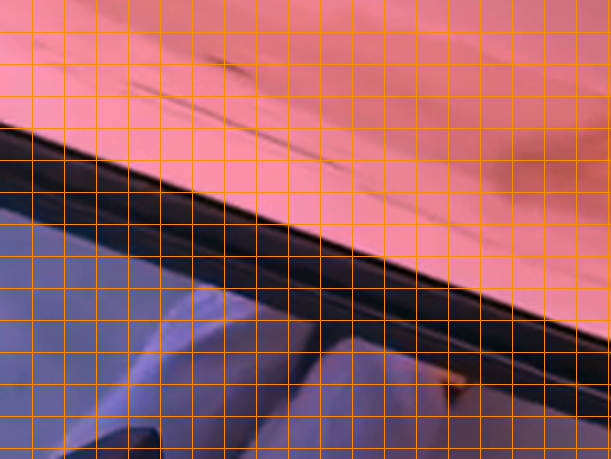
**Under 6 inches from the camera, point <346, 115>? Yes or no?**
no

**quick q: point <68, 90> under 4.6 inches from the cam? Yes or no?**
no

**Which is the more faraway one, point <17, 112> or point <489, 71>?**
point <17, 112>

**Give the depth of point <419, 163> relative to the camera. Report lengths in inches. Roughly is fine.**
8

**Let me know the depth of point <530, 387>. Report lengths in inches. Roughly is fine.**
9

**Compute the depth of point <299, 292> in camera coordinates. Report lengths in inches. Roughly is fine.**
9

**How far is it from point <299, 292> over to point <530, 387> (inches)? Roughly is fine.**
2

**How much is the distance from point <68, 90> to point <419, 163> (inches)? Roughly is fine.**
3

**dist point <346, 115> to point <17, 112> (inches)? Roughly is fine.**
3

